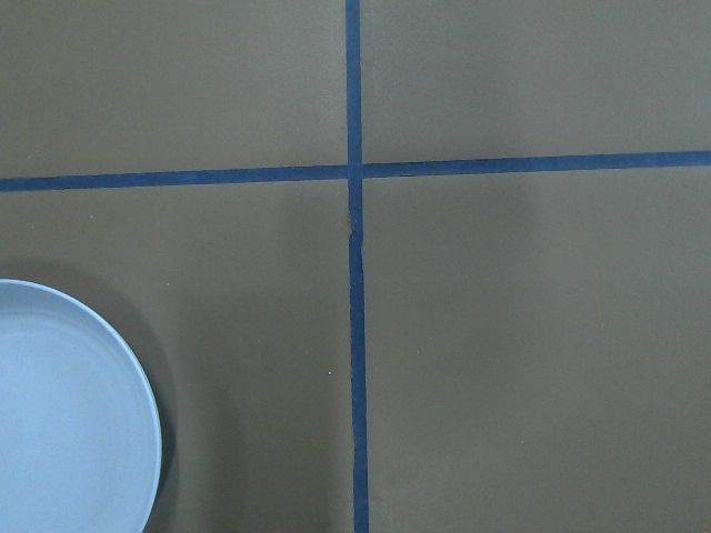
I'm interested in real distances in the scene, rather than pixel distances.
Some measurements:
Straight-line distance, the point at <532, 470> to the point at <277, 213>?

9.8 inches

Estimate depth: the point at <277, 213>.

Looks like 14.5 inches.

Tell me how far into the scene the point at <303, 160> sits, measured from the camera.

Approximately 14.6 inches.

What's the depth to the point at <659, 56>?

About 14.1 inches.

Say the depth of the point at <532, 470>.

Approximately 13.7 inches.

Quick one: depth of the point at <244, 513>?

Roughly 14.1 inches.

